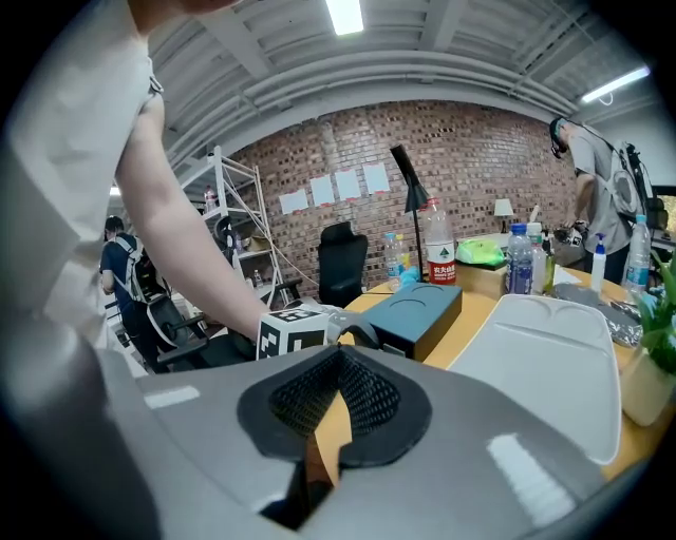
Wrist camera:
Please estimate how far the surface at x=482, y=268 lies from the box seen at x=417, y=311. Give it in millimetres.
approximately 293 millimetres
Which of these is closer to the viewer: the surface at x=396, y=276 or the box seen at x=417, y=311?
the box seen at x=417, y=311
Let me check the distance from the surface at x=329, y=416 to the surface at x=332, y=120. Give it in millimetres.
approximately 2018 millimetres
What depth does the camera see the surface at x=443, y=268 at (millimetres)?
approximately 429 millimetres
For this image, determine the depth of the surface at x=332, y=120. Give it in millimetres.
approximately 1260 millimetres
